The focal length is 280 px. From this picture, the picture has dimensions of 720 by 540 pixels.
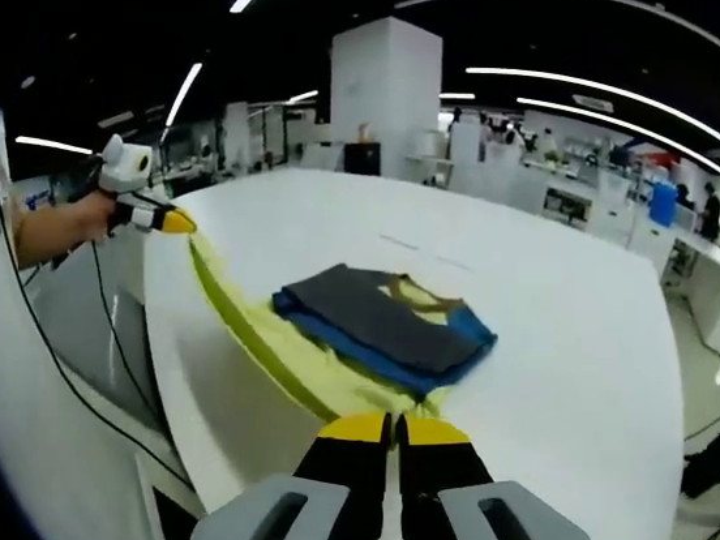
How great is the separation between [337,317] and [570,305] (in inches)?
16.21

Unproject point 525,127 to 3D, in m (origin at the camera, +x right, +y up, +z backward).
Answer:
(3.564, 3.265, -4.755)

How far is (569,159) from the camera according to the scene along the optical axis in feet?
13.501

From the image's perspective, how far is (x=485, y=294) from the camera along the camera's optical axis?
441 mm

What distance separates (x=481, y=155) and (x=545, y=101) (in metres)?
4.378

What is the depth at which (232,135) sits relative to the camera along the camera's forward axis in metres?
4.822

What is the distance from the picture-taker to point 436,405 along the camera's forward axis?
0.798ft

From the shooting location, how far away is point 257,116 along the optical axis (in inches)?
193.87

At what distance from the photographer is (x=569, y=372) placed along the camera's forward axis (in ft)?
0.878

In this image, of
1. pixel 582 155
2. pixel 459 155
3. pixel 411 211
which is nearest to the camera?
pixel 411 211

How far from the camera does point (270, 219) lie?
33.44 inches

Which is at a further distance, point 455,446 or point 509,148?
point 509,148

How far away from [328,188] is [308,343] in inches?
38.97

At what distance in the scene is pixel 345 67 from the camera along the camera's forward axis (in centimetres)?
280.7

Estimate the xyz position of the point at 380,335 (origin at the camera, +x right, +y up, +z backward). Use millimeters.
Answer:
(25, -85, -347)

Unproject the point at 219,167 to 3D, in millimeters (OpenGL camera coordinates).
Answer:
(-2912, 2110, -4894)

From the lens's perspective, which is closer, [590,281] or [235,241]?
[590,281]

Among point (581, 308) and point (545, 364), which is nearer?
point (545, 364)

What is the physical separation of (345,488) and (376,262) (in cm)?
51.1

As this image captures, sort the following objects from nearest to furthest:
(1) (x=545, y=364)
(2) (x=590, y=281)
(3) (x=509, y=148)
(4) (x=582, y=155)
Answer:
(1) (x=545, y=364)
(2) (x=590, y=281)
(3) (x=509, y=148)
(4) (x=582, y=155)

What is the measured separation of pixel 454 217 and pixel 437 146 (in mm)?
2076

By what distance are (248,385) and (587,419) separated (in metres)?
0.404

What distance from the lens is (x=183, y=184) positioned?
4.489 metres
